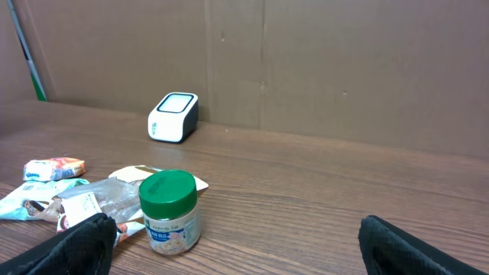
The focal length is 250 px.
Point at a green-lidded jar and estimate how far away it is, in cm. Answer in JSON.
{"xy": [169, 198], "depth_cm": 27.2}
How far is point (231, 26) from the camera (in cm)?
58.1
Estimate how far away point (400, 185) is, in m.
0.434
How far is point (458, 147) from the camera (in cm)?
52.7
